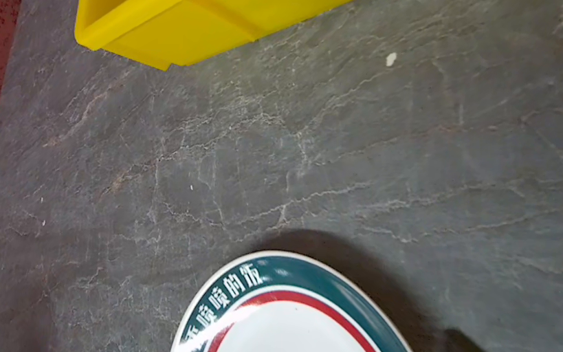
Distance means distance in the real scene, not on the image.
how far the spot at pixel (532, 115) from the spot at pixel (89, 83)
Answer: roughly 0.425 m
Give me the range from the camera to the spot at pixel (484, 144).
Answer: roughly 0.236 m
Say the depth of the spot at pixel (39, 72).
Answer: roughly 0.591 m
